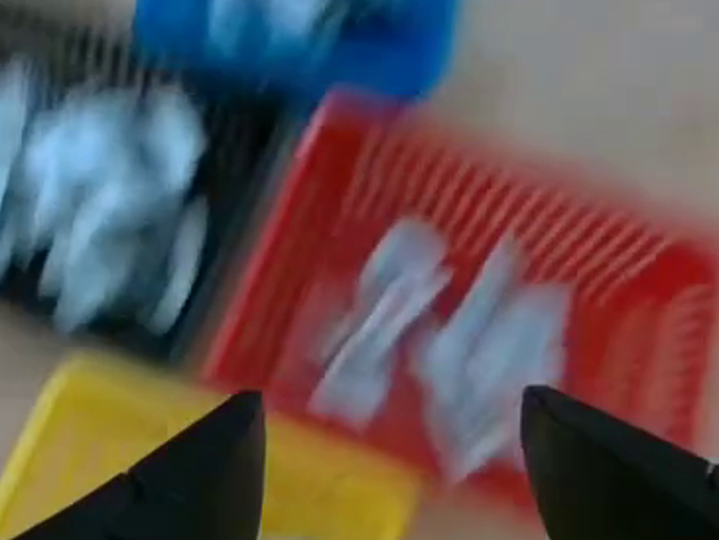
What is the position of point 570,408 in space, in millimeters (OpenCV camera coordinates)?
(31, 20, 93)

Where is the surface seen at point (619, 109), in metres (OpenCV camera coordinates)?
(0.119, -0.073, 0.301)

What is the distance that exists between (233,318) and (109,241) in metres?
0.072

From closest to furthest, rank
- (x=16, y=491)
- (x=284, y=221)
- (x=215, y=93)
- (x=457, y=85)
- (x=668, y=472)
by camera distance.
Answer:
(x=668, y=472)
(x=16, y=491)
(x=284, y=221)
(x=215, y=93)
(x=457, y=85)

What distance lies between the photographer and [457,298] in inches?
10.17

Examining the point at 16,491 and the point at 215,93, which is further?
the point at 215,93

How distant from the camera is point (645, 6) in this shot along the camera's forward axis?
1.055ft

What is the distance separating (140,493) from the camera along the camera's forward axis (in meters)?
0.067

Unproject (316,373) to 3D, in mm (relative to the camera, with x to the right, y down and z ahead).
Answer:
(-17, 40, 245)

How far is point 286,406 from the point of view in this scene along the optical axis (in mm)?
239

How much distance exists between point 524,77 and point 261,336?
17.8 centimetres

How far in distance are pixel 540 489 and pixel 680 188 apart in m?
0.235

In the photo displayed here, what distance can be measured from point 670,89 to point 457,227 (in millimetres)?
136

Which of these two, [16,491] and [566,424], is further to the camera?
[16,491]

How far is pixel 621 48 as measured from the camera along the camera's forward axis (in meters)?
0.312

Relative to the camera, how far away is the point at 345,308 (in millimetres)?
254

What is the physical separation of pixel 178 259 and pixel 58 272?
0.045 meters

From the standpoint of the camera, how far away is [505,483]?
0.235 metres

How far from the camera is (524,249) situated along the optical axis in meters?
0.255

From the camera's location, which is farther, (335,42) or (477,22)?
(477,22)

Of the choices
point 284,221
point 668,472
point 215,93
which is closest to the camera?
point 668,472

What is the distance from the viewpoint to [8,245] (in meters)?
0.239

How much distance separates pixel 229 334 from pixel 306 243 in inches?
2.23
